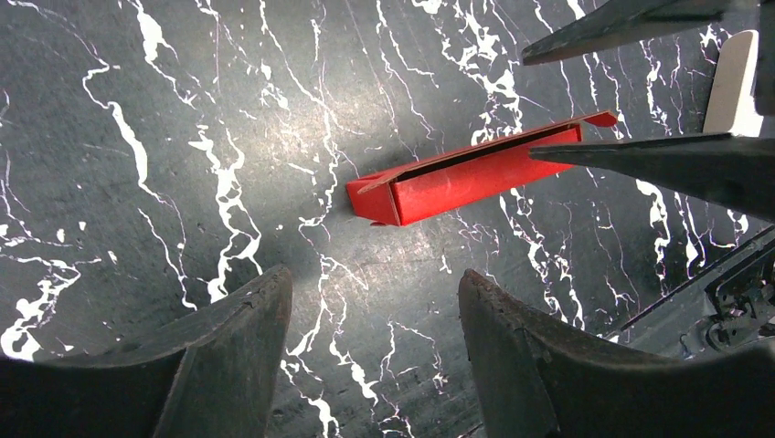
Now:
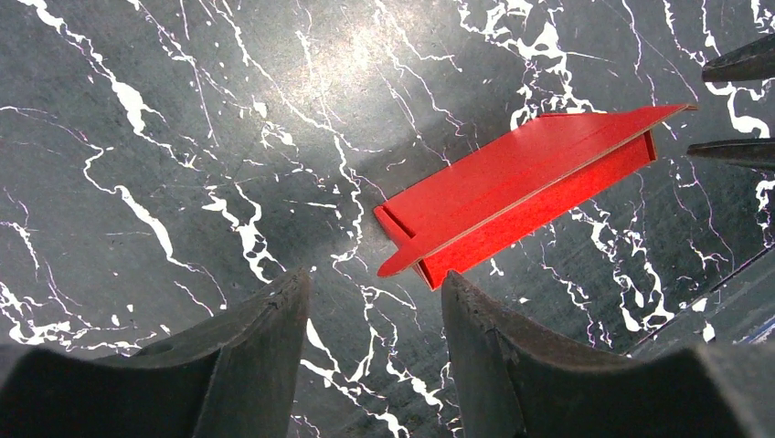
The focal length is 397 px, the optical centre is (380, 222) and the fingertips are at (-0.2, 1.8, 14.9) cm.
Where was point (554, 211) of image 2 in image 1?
[507, 182]
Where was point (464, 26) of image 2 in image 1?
[445, 54]
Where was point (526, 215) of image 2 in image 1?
[486, 174]
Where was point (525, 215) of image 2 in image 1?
[485, 174]
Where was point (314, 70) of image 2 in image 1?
[319, 53]
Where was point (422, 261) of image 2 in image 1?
[394, 185]
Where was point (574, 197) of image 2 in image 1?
[522, 174]
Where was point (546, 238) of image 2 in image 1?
[491, 247]
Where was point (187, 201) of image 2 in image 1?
[176, 133]
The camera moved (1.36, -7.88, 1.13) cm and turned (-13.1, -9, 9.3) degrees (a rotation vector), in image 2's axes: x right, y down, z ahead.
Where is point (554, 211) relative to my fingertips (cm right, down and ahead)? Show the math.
In image 1: (507, 182)
Lens distortion: small
Without the rotation = (507, 182) rotated by (13.1, 9, -9.3) degrees = (573, 52)
Parallax in y = 52 - 211 = -159 px
Pixels from centre = 52 - 222 = -170 px
Depth = (focal length × move down - pixels from centre × move ahead) / parallax = (397 × (-7.88) - (-170) × 1.13) / (-159) = (-3128.36 - (-192.1)) / (-159) = -2936.26 / (-159) = 18.5 cm
Right of the camera = (x - centre x) × depth / focal length = (554 - 380) × 18.5 / 397 = 8.1 cm
Down from the camera = (y - centre y) × depth / focal length = (211 - 222) × 18.5 / 397 = -0.5 cm
Offset = (right, down, depth) - fingertips = (8.1, -0.5, 18.5) - (-0.2, 1.8, 14.9) = (8.3, -2.3, 3.6) cm
Between the fingers? no
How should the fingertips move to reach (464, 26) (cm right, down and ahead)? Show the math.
In image 1: (445, 54)
Lens distortion: small
Without the rotation = (445, 54) rotated by (13.1, 9, -9.3) degrees = (484, -92)
Parallax in y = -92 - 26 = -118 px
Pixels from centre = -92 - 222 = -314 px
Depth = (focal length × move down - pixels from centre × move ahead) / parallax = (397 × (-7.88) - (-314) × 1.13) / (-118) = (-3128.36 - (-354.82)) / (-118) = -2773.54 / (-118) = 23.5 cm
Right of the camera ≈ 5.1 cm
Down from the camera ≈ -11.8 cm
Offset = (right, down, depth) - fingertips = (5.1, -11.8, 23.5) - (-0.2, 1.8, 14.9) = (5.3, -13.6, 8.6) cm
Between the fingers? no
